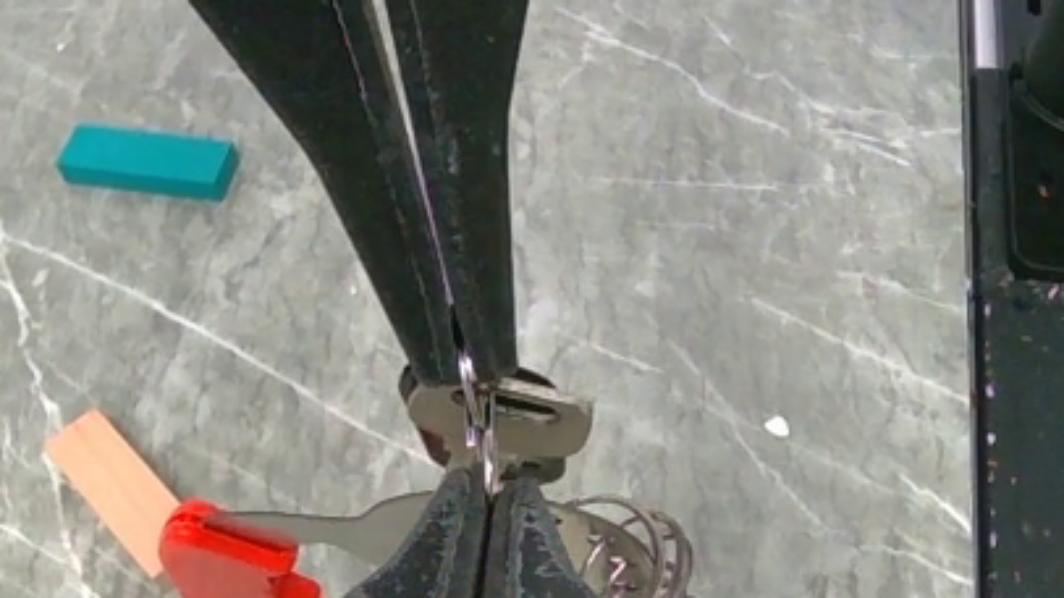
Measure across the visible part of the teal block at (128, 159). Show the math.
Physical size ≈ 8.0 cm
Opposite edges: (62, 152), (234, 172)
Size in the image = √((234 - 62)² + (172 - 152)²) = 173 px
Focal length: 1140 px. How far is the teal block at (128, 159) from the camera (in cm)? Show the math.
Distance = focal length · physical size / size in the image = 1140 · 8.0 / 173 = 52.7 cm
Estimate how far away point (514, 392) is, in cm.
14.2
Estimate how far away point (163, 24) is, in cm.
56.2
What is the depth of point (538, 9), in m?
0.556
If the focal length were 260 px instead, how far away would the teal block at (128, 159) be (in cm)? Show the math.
Distance = focal length · physical size / size in the image = 260 · 8.0 / 173 = 12.0 cm
